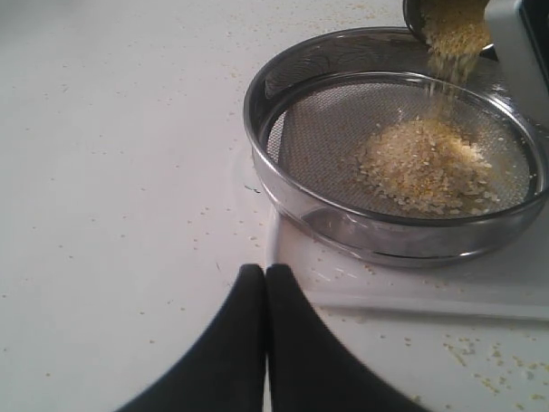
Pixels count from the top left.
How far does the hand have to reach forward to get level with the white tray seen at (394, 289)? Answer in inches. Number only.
4.7
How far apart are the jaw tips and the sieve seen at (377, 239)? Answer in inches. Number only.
5.5
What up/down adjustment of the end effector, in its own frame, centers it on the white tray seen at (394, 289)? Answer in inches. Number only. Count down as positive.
3.1
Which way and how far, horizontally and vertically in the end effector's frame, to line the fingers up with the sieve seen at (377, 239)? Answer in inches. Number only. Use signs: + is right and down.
(2.5, 1.8)
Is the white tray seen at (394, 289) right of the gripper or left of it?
right
